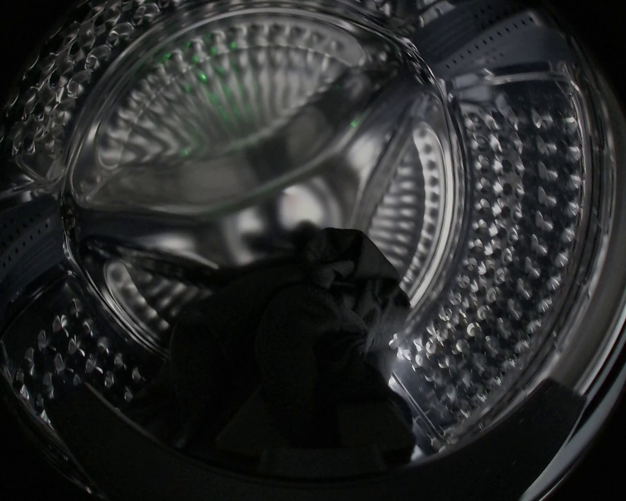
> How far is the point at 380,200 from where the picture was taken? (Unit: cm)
The depth is 15.5 centimetres.
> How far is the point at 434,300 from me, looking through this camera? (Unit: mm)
The depth is 226 millimetres.
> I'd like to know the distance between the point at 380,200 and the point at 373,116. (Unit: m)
~0.078 metres
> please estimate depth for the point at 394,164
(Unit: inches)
Somewhere near 5.7 inches.
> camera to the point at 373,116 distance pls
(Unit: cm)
The point at 373,116 sits about 12.0 centimetres away.
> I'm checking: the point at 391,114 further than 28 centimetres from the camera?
No
